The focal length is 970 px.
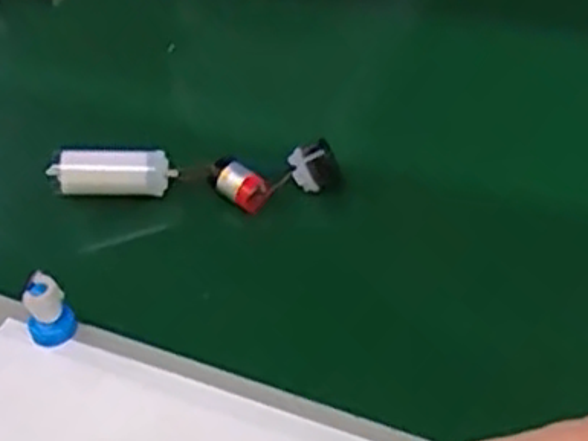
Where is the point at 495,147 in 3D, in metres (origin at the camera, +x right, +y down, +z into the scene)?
(0.218, -0.079, 1.057)

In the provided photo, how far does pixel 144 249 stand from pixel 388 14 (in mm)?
554

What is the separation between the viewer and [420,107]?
102.6 centimetres

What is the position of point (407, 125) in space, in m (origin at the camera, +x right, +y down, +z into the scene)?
(0.120, -0.101, 1.037)

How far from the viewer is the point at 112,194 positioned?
449 millimetres

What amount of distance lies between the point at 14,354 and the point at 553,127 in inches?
31.10

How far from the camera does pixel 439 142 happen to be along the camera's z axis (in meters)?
1.043

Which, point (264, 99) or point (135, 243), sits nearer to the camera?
point (135, 243)

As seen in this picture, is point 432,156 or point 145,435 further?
point 432,156

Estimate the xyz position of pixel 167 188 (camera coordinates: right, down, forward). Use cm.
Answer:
(-6.0, -1.5, 45.7)

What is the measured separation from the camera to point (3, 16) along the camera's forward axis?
0.620 meters

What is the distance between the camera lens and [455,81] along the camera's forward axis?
3.343 ft

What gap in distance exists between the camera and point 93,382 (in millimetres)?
371

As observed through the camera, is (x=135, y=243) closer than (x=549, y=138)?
Yes

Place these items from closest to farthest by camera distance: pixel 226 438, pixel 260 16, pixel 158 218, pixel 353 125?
pixel 226 438, pixel 158 218, pixel 260 16, pixel 353 125

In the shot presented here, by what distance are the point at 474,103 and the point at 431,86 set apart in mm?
56

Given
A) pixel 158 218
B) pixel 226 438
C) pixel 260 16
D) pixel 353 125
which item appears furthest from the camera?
pixel 353 125

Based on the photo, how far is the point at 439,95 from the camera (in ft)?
3.338

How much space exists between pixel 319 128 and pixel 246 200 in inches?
22.89

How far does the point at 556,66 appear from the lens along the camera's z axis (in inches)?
40.46

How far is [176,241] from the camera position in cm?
48.2

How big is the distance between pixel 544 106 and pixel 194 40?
38.9 cm

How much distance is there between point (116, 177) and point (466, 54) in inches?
25.25
